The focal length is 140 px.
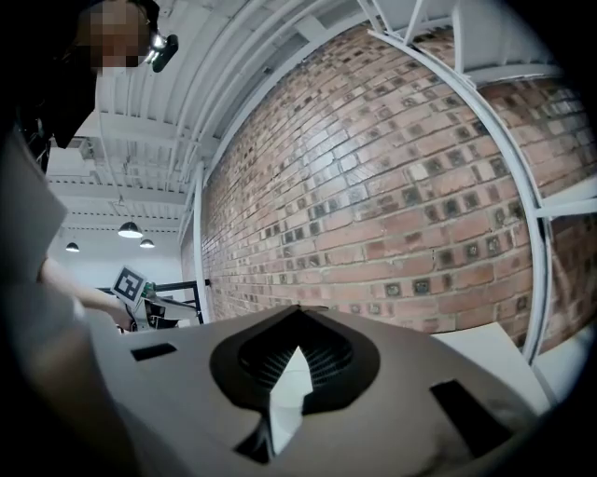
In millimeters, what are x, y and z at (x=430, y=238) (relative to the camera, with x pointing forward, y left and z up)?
(289, -340, -7)

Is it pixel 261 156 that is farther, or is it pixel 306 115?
pixel 261 156

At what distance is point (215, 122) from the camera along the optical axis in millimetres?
1497

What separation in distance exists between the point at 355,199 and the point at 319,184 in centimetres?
16.3

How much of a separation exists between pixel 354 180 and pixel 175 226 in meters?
5.030

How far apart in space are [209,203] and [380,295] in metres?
2.018

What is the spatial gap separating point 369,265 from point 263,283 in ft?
1.890

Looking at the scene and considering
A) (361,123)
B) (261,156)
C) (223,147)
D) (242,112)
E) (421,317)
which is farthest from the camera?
(223,147)

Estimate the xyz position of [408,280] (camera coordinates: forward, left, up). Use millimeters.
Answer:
(322, -298, -123)

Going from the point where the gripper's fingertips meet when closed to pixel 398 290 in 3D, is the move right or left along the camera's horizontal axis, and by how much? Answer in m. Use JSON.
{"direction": "right", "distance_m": 0.287}

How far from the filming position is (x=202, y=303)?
132.1 centimetres

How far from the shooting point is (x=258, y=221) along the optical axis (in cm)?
79.7

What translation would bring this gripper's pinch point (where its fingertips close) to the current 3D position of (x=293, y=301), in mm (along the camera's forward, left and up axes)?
(494, 21, -241)

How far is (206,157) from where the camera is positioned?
1.778 meters

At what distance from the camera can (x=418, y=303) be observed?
29.7 centimetres

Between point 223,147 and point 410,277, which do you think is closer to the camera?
point 410,277

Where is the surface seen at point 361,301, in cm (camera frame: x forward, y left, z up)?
(40.7, -19.8, -20.8)

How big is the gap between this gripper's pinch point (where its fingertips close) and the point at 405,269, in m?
0.374

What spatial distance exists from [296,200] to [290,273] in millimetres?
323

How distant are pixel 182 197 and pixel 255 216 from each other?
3.180 meters

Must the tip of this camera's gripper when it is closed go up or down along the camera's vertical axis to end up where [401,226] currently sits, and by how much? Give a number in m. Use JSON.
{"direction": "up", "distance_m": 0.079}

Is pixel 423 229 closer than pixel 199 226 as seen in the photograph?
Yes

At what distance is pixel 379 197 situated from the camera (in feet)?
1.251

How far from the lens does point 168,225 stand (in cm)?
332.3

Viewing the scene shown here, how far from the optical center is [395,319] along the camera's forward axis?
1.089ft

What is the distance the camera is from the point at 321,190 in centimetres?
51.9

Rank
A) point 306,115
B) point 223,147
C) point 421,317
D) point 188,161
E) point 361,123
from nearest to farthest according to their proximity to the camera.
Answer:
1. point 421,317
2. point 361,123
3. point 306,115
4. point 223,147
5. point 188,161
